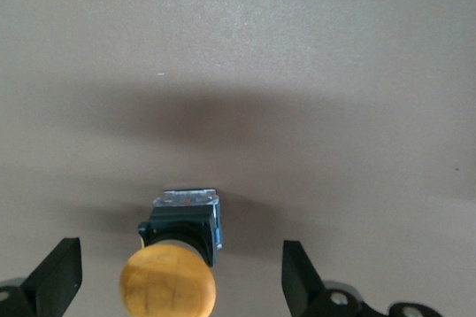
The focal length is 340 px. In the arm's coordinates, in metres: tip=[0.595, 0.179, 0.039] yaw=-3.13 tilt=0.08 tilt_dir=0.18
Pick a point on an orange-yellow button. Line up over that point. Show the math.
Orange-yellow button: at (167, 291)
Spot straight below the gripper: (184, 249)
Gap right in the picture ~ -0.002 m
Gap up in the picture ~ 0.001 m
Picture right, in the arm's axes = (cos(yaw), sin(yaw)) = (cos(-3.13), sin(-3.13)) = (-1.000, -0.012)
Picture up, in the arm's axes = (-sin(yaw), cos(yaw)) = (0.012, -1.000)
Move = gap right * picture right + gap up * picture up = -0.002 * (-1.000, -0.012) + 0.001 * (0.012, -1.000) = (0.002, -0.001) m
Target = tip + move = (0.595, 0.179) + (0.002, -0.001) = (0.597, 0.178) m
Distance to move = sqrt(0.002**2 + (-0.001)**2) = 0.002 m
Lined up already (within 0.02 m)? 0.002 < 0.02, so yes
